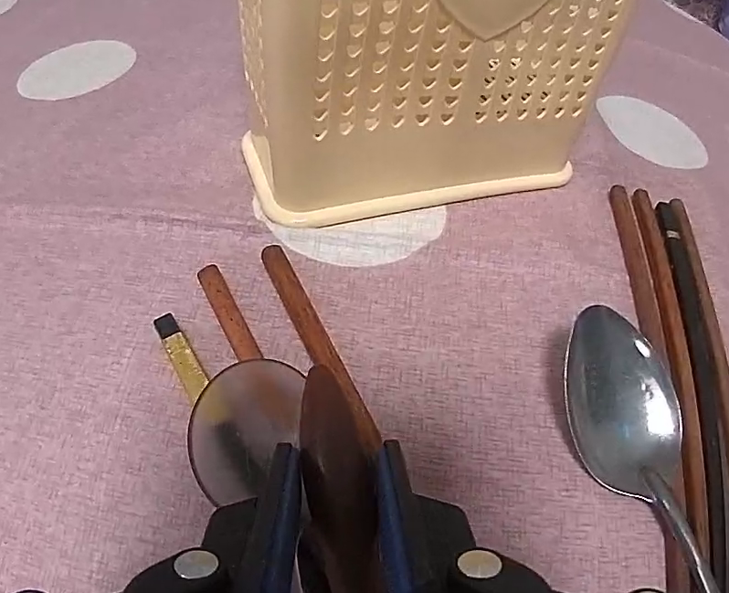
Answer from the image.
1. Of the two, the cream utensil basket near (428, 5) and the brown wooden handle near (337, 471), which one is farther back?
The cream utensil basket is the more distant one.
2. Of the two, the spot at pixel (575, 521) and the spot at pixel (481, 365), which one is farther back?
The spot at pixel (481, 365) is the more distant one.
3. Of the two, the spot at pixel (545, 138) and the spot at pixel (343, 490), which one is farther back?
The spot at pixel (545, 138) is the more distant one.
4. How far is the spot at pixel (398, 323) from where the picture was taken (cm)?
I'd estimate 17.2 centimeters.
5. Determine the distance from the cream utensil basket near (428, 5) to the brown wooden handle near (337, 471). (Unit: cm)
Looks like 12.3 centimeters.
6. Depth reading at the spot at pixel (409, 144) (cm)?
18.4 centimeters.
7. How far into the scene is the spot at pixel (400, 372), counting from the camera (cm)?
Depth: 16.1 centimeters.
8. Estimate, in the real 3D scene, the distance from the spot at pixel (545, 138) to the spot at pixel (481, 365). (Unit: cm)
That's roughly 9.7 centimeters.
